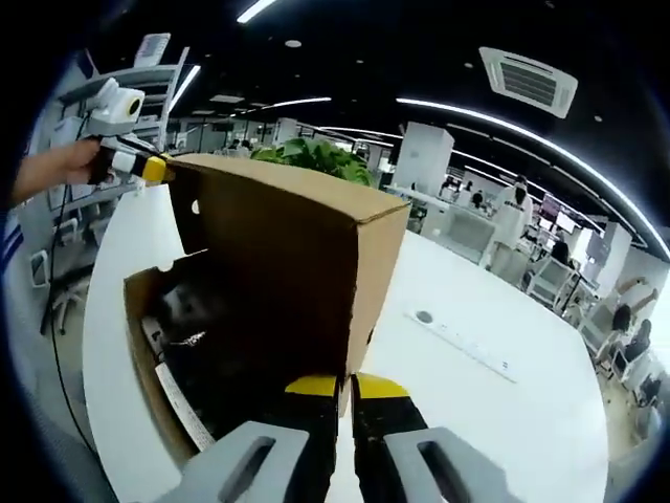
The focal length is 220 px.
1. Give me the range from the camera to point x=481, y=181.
Approximately 5.30 m
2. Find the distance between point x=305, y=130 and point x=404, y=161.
Approximately 3.12 m
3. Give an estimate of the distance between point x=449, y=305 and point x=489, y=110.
Approximately 3.97 m
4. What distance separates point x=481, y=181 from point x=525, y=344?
Approximately 6.68 m
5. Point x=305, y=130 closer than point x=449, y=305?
Nope
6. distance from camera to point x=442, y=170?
Approximately 4.70 m
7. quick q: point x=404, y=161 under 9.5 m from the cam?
Yep
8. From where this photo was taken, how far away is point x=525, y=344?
Approximately 0.40 m
